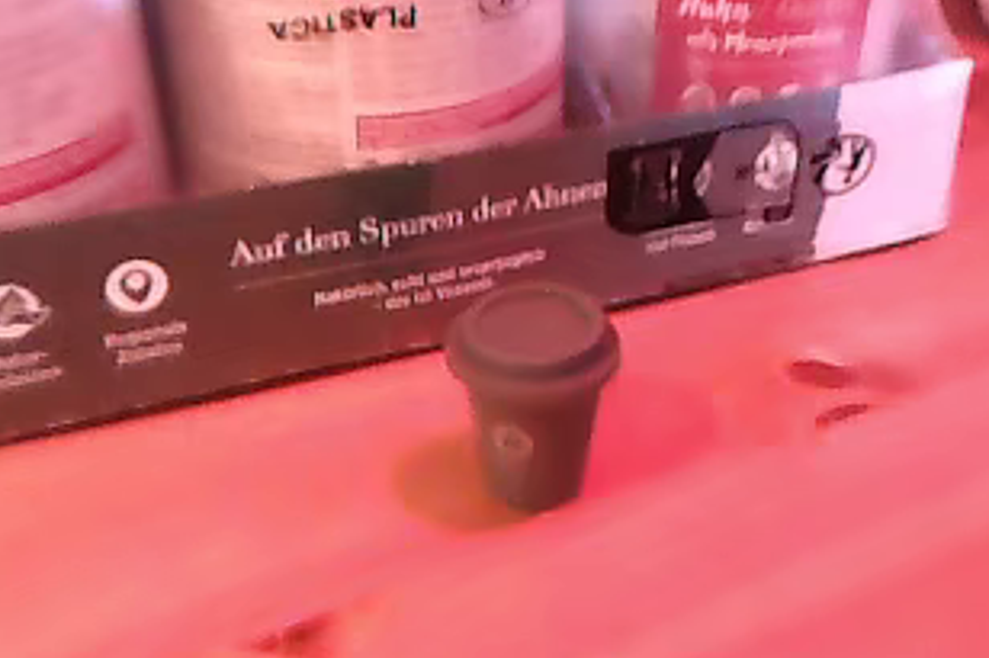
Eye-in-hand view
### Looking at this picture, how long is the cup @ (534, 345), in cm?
Best guess, 4.7 centimeters.

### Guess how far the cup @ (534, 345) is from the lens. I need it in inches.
It's about 11.4 inches away.

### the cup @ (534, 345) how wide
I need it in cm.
Approximately 2.9 centimeters.

